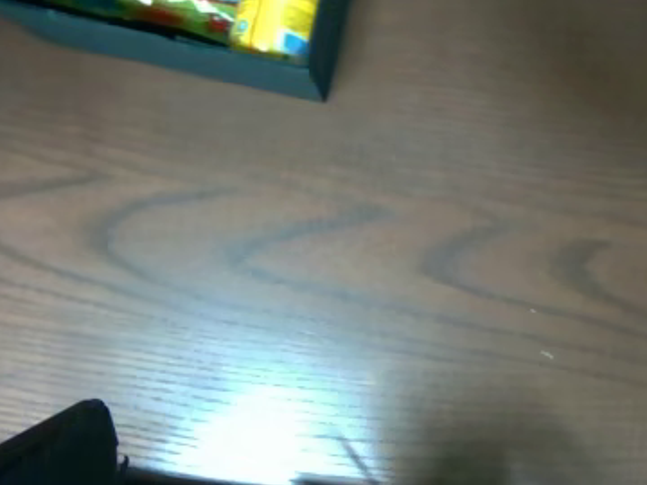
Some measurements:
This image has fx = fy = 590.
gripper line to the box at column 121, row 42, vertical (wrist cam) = 0.026 m up.
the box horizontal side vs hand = Left.
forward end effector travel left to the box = 0.324 m.
